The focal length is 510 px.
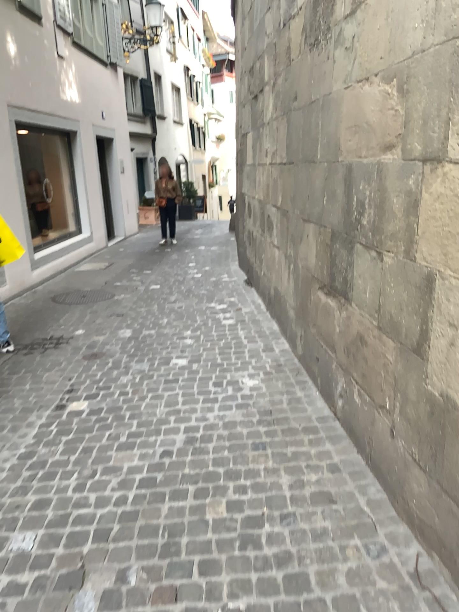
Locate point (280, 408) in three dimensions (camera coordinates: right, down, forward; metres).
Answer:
(0.30, 0.65, 3.01)

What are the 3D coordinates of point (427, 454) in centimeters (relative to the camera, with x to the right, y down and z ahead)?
(69, 54, 177)

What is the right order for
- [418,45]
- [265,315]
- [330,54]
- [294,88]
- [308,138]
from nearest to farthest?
[418,45] < [330,54] < [308,138] < [294,88] < [265,315]

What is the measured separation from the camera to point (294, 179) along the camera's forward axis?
3.57 metres

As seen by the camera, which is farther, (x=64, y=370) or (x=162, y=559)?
(x=64, y=370)

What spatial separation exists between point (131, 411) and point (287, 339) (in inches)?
58.7

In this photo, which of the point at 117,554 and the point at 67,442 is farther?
the point at 67,442

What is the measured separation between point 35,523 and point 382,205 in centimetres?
200

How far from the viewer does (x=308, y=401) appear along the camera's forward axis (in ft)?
10.1

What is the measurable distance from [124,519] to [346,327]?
1.39m

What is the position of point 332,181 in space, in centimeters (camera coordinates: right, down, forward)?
(56, -63, 275)

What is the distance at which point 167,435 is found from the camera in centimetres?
281

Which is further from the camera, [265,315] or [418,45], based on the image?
[265,315]

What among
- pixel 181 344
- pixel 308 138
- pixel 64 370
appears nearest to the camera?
pixel 308 138

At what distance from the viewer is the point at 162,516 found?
2.16m

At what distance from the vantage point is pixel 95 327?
4.84m

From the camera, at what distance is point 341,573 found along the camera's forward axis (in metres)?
1.78

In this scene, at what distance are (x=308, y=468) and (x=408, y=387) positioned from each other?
74 centimetres

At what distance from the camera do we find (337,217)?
8.89 ft

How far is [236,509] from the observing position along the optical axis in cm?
216

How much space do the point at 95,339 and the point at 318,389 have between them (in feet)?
7.20

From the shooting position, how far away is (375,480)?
7.34 feet

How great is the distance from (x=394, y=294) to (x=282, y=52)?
262 cm
